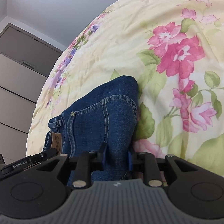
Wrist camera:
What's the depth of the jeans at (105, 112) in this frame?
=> Close to 0.153 m.
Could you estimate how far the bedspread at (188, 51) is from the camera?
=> The camera is 0.133 m from the bedspread at (188, 51).
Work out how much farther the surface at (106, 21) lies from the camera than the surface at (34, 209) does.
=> Roughly 0.387 m.
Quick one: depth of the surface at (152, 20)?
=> Roughly 0.204 m.
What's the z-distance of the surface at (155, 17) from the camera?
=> Somewhere near 0.197 m.
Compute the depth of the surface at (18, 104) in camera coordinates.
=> 1.409 m.
